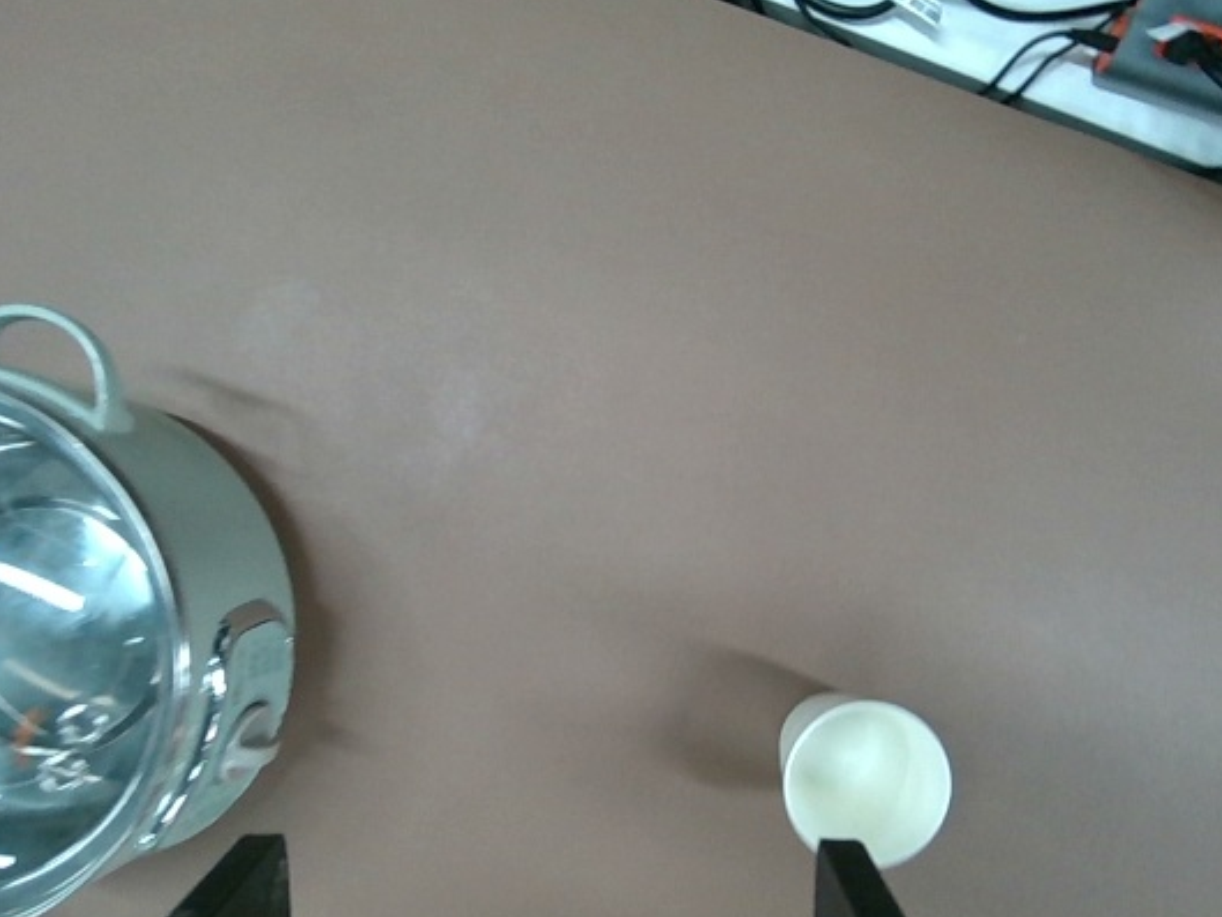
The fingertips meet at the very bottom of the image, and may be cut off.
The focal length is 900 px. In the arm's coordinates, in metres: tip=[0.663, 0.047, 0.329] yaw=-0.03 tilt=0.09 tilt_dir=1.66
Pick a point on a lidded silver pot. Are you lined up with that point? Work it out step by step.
Lidded silver pot: at (21, 652)
Where the gripper would land: (598, 660)
Offset right in the image ≈ -0.293 m
Offset up in the image ≈ 0.014 m
Image right, in the arm's axes = (cos(yaw), sin(yaw)) = (cos(-0.03), sin(-0.03)) = (1.000, -0.030)
Image up, in the arm's axes = (-sin(yaw), cos(yaw)) = (0.030, 1.000)
Move = offset right × image right + offset up × image up = -0.293 × (1.000, -0.030) + 0.014 × (0.030, 1.000) = (-0.293, 0.023) m
Target = tip + move = (0.663, 0.047) + (-0.293, 0.023) = (0.370, 0.070) m
Distance to move = √((-0.293)² + 0.023²) = 0.294 m
Lined up (within 0.02 m)? 0.294 ≥ 0.02, so no
